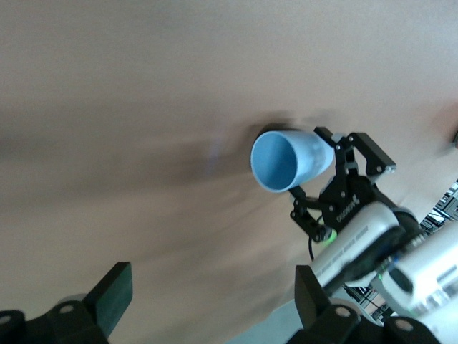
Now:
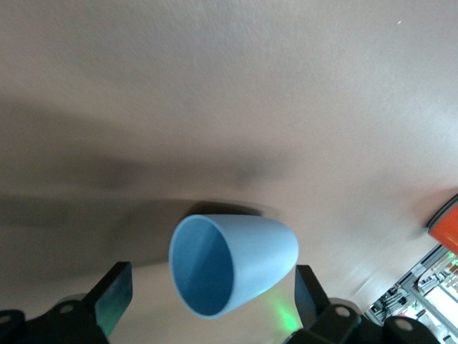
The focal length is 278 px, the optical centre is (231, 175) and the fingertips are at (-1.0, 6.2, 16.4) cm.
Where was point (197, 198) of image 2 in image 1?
[264, 122]
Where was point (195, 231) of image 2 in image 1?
[265, 143]
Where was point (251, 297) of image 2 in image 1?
[304, 182]
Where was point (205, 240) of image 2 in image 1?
[272, 148]
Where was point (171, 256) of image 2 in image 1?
[252, 160]
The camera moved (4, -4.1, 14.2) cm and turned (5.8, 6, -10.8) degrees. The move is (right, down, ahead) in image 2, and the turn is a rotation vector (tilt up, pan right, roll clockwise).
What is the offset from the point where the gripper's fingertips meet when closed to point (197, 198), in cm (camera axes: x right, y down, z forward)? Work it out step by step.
Same point in image 1: (264, 122)
Lens distortion: small
Without the rotation = (264, 122) rotated by (-5.8, -6, 10.8) degrees = (241, 155)
Parallax in x = 241 - 197 = 44 px
Pixels from centre = 241 - 231 = 10 px
Depth = (focal length * move right - pixels from centre * move ahead) / parallax = (278 * 4 - 10 * 14.2) / 44 = (1112 - 142) / 44 = 970 / 44 = 22.0 cm
Right of the camera = (x - centre x) * depth / focal length = (197 - 231) * 22.0 / 278 = -2.7 cm
Down from the camera = (y - centre y) * depth / focal length = (198 - 175) * 22.0 / 278 = 1.8 cm
From the fingertips = (right, down, depth) - fingertips = (-2.7, 1.8, 22.0) - (-1.0, 6.2, 16.4) = (-1.7, -4.4, 5.6) cm
Is that point where the fingertips would close? no
